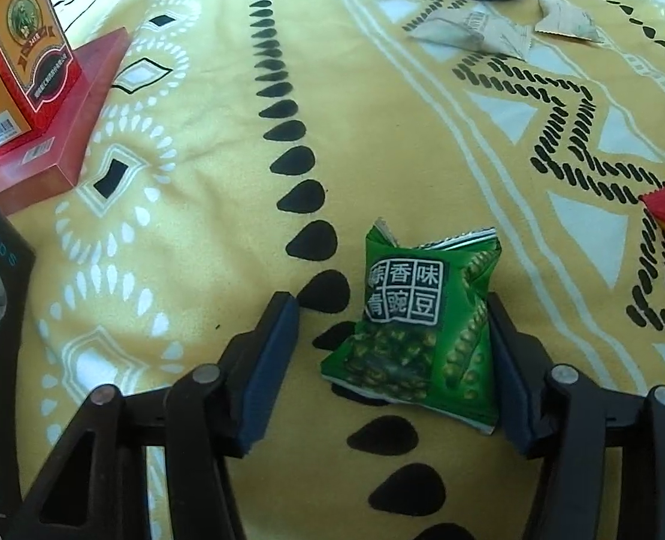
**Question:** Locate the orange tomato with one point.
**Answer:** I can't tell, because I don't see any orange tomato.

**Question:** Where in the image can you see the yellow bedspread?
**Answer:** (206, 145)

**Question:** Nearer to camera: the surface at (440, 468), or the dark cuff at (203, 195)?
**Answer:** There isn't a dark cuff in this view.

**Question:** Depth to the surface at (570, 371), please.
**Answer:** The depth is 7.1 cm.

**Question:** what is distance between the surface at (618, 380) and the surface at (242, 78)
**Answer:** ~22.4 cm

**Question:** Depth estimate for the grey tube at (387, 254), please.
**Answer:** There isn't a grey tube in this view.

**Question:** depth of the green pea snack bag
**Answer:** Close to 9.2 cm.

